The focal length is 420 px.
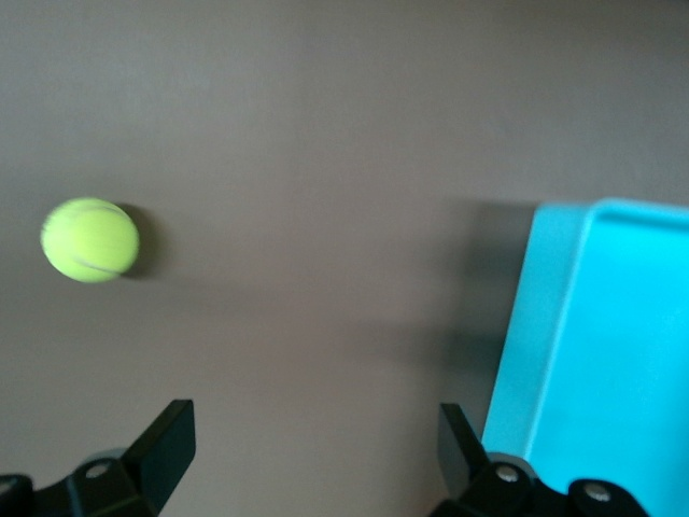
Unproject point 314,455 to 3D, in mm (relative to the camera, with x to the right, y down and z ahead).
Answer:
(-34, 201, 429)

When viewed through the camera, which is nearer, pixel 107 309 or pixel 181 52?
pixel 181 52

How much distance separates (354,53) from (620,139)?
23.2 cm

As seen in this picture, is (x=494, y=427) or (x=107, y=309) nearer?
(x=494, y=427)

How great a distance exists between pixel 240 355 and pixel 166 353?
74 mm

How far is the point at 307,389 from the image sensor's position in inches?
16.20

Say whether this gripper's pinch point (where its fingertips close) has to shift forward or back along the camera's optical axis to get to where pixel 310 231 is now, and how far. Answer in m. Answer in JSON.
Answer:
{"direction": "forward", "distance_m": 0.210}

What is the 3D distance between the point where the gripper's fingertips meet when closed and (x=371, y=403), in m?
0.265

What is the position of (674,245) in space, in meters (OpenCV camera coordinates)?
(0.287, -0.013, 0.361)

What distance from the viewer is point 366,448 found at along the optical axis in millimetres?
425

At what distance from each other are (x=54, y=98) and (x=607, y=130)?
1.536ft

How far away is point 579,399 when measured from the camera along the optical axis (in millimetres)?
408

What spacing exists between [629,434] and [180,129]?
0.519 meters

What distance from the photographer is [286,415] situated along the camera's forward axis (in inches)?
16.49

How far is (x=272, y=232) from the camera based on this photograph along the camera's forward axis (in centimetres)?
37.5

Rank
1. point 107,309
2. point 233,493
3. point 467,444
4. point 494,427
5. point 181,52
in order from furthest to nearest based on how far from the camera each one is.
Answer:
point 233,493 > point 107,309 > point 494,427 > point 181,52 > point 467,444

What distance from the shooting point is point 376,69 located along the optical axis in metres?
0.340

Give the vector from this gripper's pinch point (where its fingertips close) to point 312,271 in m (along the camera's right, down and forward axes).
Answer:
(-0.021, -0.049, 0.219)

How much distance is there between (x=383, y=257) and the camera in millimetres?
378

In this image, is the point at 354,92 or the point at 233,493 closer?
the point at 354,92

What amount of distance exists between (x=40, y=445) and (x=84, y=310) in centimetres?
16.7

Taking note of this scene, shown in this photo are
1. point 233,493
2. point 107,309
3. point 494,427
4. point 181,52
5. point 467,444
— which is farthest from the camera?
point 233,493

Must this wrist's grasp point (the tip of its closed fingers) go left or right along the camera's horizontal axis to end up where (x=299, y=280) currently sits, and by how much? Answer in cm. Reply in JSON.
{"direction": "left", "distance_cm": 3.3}

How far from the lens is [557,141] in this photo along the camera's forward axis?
0.347 metres

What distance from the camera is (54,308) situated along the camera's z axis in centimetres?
39.9

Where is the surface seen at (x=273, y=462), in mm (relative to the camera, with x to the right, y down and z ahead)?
(-76, 211, 432)

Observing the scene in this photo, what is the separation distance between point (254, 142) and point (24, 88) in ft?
0.659
